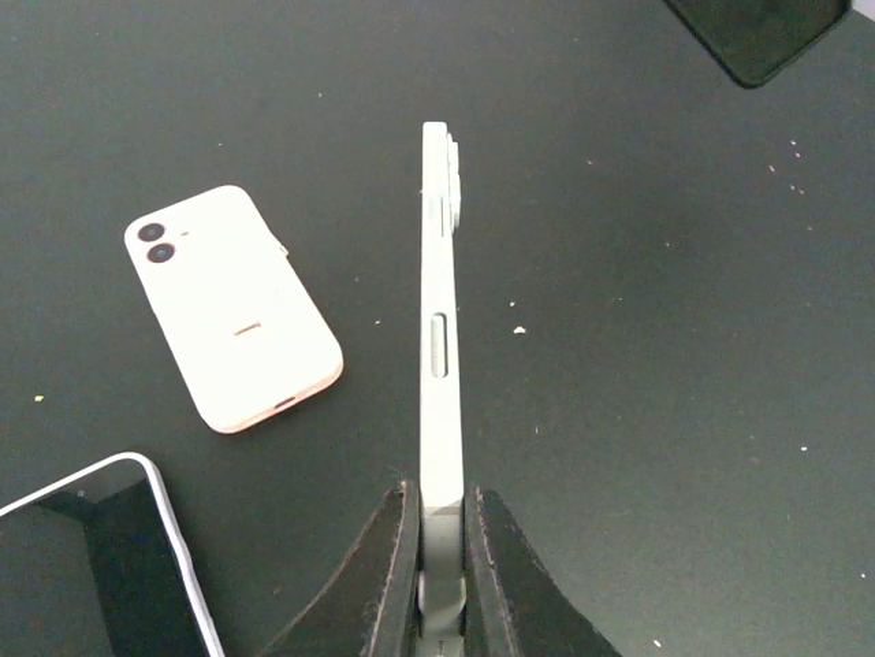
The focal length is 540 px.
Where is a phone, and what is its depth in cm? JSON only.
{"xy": [253, 345], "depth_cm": 28.0}
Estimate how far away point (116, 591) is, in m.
0.217
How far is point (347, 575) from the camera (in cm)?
6.2
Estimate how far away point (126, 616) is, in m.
0.213
